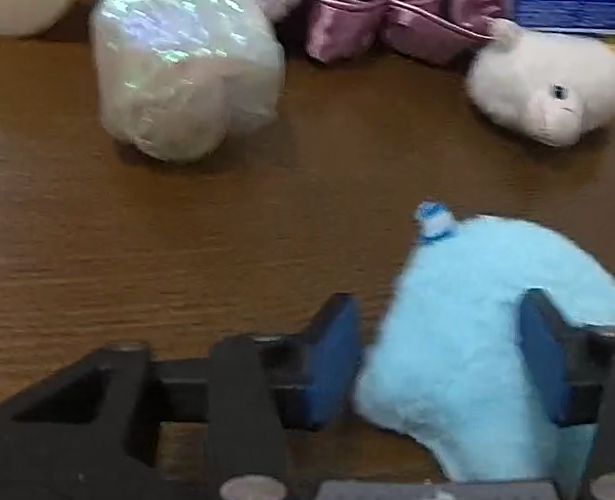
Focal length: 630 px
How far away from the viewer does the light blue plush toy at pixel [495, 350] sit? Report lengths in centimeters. 14.8 cm
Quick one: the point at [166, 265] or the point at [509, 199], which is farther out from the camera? The point at [509, 199]
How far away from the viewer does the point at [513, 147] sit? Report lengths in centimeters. 28.0 cm
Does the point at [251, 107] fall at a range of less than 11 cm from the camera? No
